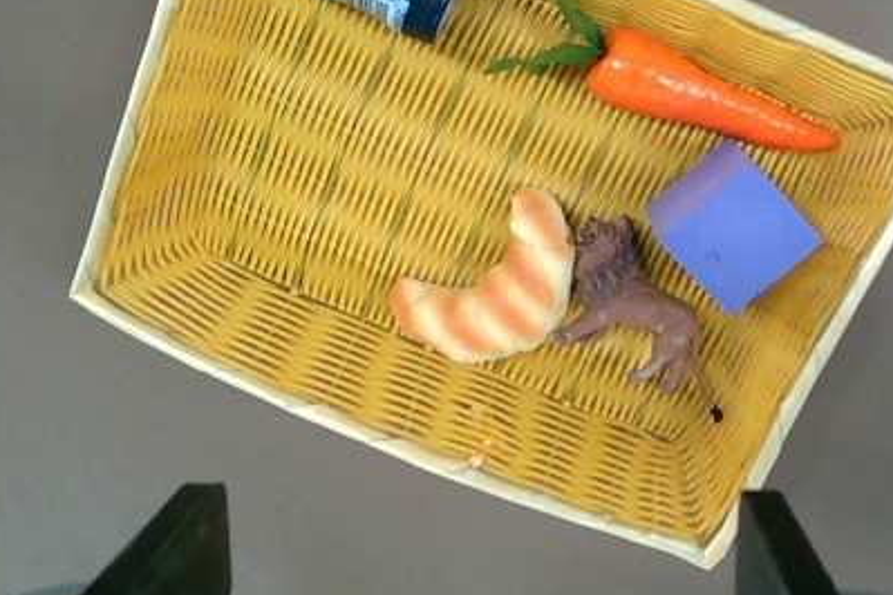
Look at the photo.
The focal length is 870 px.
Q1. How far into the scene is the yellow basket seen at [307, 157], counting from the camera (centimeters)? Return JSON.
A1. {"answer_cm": 50.3}

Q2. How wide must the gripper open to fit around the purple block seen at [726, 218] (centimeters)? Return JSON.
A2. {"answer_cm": 6.1}

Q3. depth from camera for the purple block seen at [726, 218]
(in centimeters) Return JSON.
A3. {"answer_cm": 43.5}

